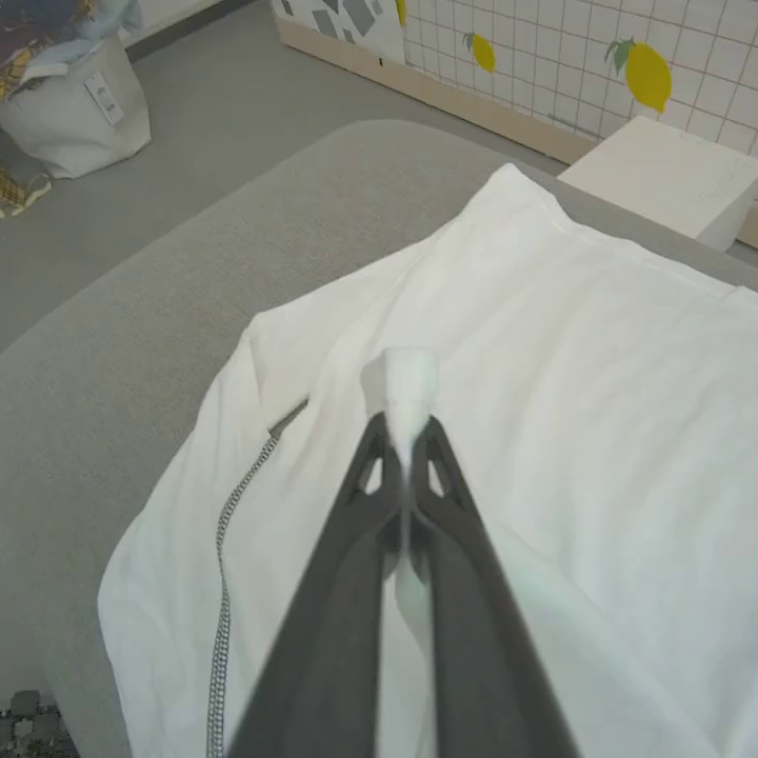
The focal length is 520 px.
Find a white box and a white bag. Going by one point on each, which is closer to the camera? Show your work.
White box: pixel (675, 177), depth ≈ 73.8 cm
White bag: pixel (76, 122), depth ≈ 126.4 cm
Compare the depths: 73.8 < 126.4
Closer to the camera: white box
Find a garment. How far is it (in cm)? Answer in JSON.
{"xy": [741, 470], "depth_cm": 26.1}
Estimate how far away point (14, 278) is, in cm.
118.0
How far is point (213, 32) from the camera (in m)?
1.761
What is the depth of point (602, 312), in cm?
33.6
